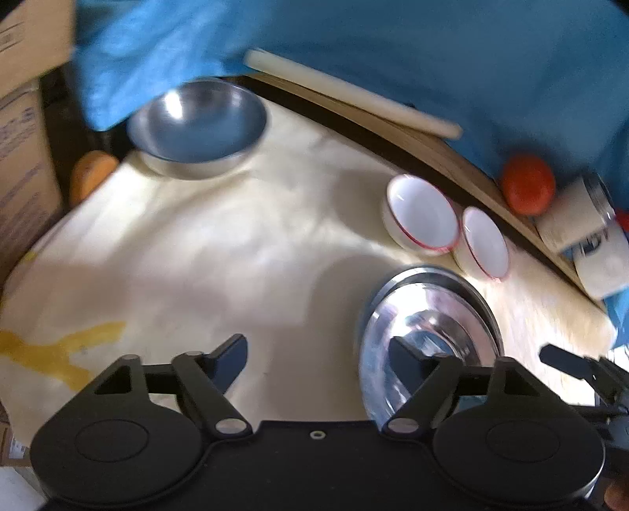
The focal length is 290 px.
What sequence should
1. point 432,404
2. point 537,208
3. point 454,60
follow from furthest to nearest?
point 537,208
point 454,60
point 432,404

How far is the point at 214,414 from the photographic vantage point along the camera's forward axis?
0.062 metres

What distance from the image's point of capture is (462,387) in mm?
85

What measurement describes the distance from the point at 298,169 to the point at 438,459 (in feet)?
0.892

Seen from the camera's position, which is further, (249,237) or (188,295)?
(249,237)

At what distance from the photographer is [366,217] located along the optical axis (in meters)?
0.282

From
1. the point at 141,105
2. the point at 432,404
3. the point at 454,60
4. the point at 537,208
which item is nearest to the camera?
the point at 432,404

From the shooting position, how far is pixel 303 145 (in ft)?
0.955

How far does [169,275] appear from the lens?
0.191m

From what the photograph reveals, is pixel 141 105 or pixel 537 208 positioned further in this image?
pixel 537 208

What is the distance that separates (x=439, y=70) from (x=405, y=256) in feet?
0.665

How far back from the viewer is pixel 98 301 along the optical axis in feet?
0.517

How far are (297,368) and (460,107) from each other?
0.310 metres

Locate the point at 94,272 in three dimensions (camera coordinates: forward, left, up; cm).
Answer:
(16.1, 15.8, -0.3)

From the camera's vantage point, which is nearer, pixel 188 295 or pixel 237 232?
pixel 188 295

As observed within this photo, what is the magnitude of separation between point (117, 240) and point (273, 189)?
0.466 ft

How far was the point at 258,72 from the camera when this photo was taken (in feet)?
0.779

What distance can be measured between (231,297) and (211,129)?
0.156 m

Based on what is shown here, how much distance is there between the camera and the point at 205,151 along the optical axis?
0.229m

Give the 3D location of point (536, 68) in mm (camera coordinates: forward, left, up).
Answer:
(184, -218, 201)

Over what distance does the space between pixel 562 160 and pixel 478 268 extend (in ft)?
0.576

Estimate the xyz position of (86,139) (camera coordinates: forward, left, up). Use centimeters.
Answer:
(16.3, 18.8, 10.3)

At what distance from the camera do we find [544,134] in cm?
23.1
